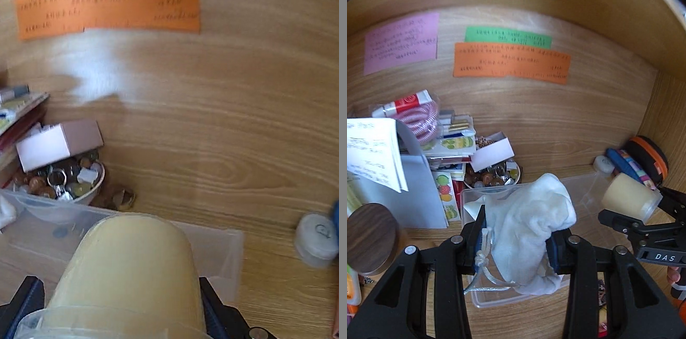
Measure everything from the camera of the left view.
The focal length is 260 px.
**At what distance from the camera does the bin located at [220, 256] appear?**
0.208m.

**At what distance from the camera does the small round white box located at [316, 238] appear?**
0.264m.

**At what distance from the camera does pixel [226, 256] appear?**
0.203m.

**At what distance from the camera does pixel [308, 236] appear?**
0.268m.

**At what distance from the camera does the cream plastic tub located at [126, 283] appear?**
0.070m.

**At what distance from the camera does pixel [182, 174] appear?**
0.315m.

